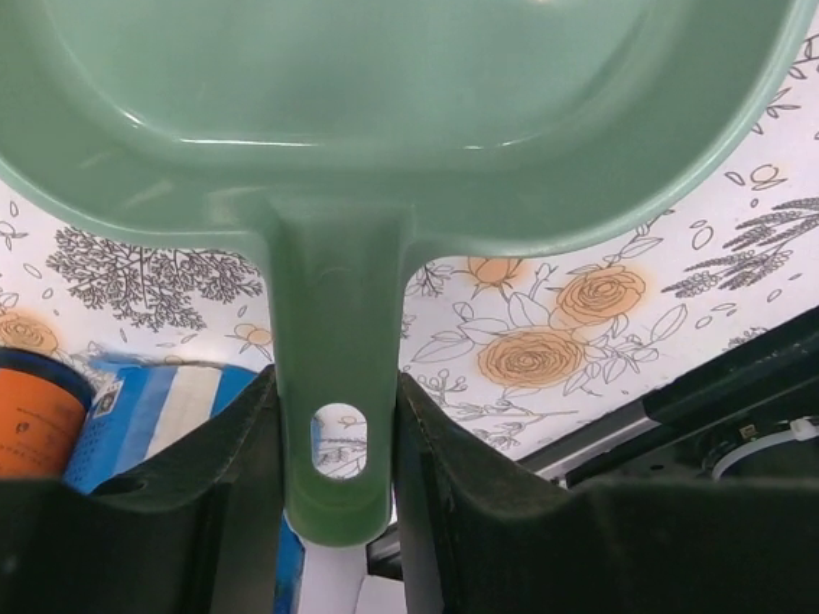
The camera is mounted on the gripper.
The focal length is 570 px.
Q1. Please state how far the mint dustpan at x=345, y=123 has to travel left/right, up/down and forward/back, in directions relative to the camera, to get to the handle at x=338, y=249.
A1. 1 millimeter left, 29 millimeters down, 17 millimeters back

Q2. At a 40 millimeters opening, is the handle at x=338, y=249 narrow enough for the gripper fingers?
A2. Yep

